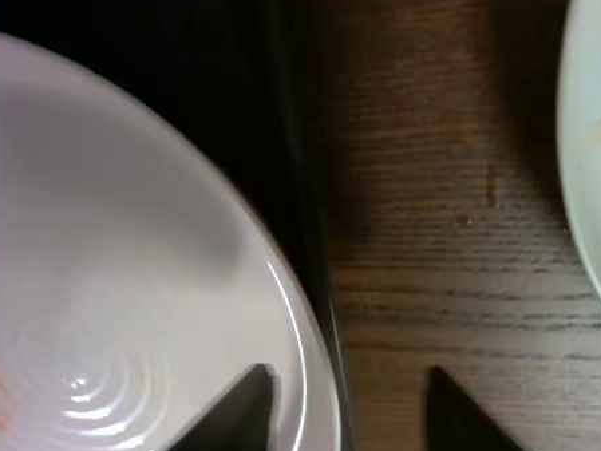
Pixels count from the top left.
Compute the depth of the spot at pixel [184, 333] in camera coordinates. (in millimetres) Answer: 145 millimetres
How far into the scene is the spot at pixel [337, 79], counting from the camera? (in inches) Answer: 4.2 inches
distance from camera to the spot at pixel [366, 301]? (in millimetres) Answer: 129 millimetres
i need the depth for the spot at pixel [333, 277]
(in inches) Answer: 5.1 inches
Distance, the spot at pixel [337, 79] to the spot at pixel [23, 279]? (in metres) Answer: 0.128 metres
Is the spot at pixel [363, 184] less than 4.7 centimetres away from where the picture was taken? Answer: No
